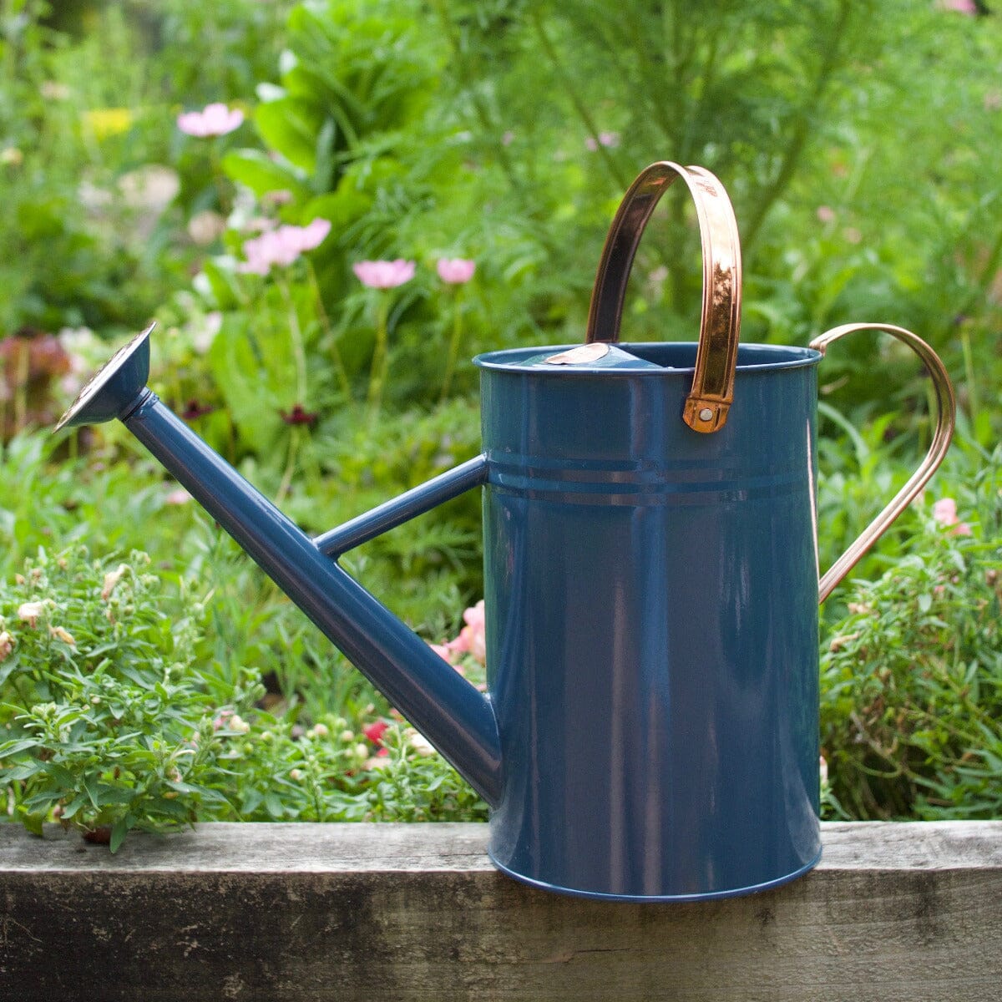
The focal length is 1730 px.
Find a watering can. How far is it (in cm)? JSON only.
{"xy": [606, 582], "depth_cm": 74.7}
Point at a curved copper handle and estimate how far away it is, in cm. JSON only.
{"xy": [923, 468], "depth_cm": 83.8}
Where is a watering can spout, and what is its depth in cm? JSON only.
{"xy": [305, 573], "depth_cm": 77.0}
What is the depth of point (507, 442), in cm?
77.3
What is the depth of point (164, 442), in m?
0.767
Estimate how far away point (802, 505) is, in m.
0.776
